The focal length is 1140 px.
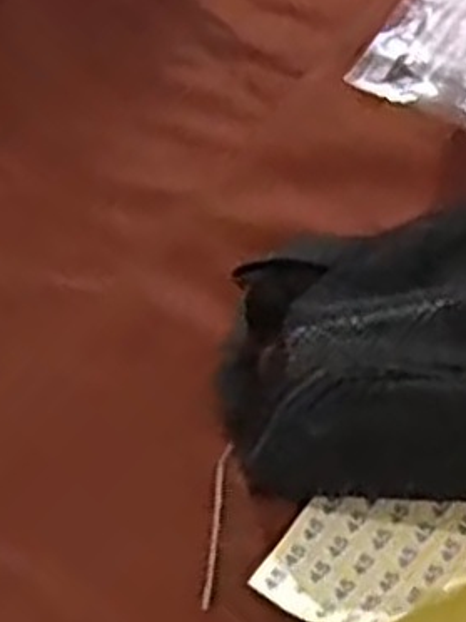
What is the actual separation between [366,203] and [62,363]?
0.179 meters

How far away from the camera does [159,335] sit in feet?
1.969

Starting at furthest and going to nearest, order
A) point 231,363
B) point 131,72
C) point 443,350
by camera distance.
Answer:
point 131,72 > point 231,363 > point 443,350

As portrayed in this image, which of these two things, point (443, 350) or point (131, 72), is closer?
point (443, 350)

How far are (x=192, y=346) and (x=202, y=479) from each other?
70 millimetres

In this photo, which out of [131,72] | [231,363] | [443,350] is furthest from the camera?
[131,72]

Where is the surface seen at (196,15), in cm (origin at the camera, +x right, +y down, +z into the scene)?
(-2.4, -18.2, 69.3)

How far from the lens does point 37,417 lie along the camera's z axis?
590mm

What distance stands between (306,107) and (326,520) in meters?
0.237

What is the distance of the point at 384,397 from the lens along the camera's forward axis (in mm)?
520

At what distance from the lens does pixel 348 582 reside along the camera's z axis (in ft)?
1.720

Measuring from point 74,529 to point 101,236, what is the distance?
0.515 feet

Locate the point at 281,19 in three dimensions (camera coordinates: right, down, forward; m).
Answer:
(0.028, -0.177, 0.680)

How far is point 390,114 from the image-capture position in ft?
2.078

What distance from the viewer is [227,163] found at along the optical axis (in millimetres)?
641

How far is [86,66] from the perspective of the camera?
686mm

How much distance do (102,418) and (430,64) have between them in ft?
0.839

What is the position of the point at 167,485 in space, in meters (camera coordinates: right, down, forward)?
(-0.029, 0.080, 0.561)

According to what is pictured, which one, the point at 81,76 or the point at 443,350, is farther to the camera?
the point at 81,76

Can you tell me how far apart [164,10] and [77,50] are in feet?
0.192

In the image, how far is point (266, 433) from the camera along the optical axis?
1.785ft

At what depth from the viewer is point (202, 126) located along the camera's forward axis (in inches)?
25.75
